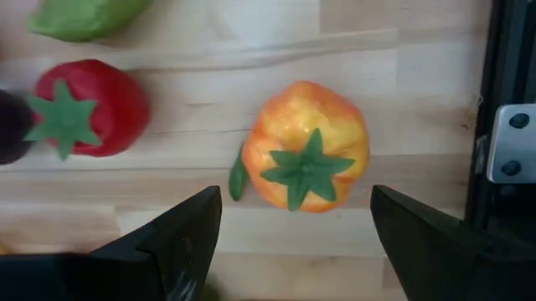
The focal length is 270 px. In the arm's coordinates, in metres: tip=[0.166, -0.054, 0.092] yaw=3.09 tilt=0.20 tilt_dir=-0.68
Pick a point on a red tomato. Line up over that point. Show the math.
Red tomato: pixel (85, 109)
Spot straight below the gripper: (304, 167)
Offset right in the picture ~ -0.135 m
Offset up in the picture ~ 0.028 m
Picture right, in the arm's axes = (cos(yaw), sin(yaw)) = (cos(3.09), sin(3.09)) = (-0.999, 0.052)
Picture up, in the arm's axes = (-sin(yaw), cos(yaw)) = (-0.052, -0.999)
Move = offset right * picture right + offset up * picture up = -0.135 * (-0.999, 0.052) + 0.028 * (-0.052, -0.999) = (0.133, -0.035) m
New position = tip + move = (0.166, -0.054) + (0.133, -0.035) = (0.299, -0.089) m
Length of the move = sqrt(0.133**2 + (-0.035)**2) = 0.138 m
Already lined up (within 0.02 m)? 0.138 >= 0.02, so no
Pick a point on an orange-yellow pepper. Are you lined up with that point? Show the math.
Orange-yellow pepper: pixel (309, 145)
Spot straight below the gripper: (304, 167)
Offset right in the picture ~ 0.002 m
Offset up in the picture ~ 0.012 m
Picture right, in the arm's axes = (cos(yaw), sin(yaw)) = (cos(3.09), sin(3.09)) = (-0.999, 0.052)
Picture up, in the arm's axes = (-sin(yaw), cos(yaw)) = (-0.052, -0.999)
Move = offset right * picture right + offset up * picture up = 0.002 * (-0.999, 0.052) + 0.012 * (-0.052, -0.999) = (-0.003, -0.012) m
New position = tip + move = (0.166, -0.054) + (-0.003, -0.012) = (0.163, -0.066) m
Length of the move = sqrt((-0.003)**2 + (-0.012)**2) = 0.012 m
Lined up (within 0.02 m)? 0.012 < 0.02, so yes
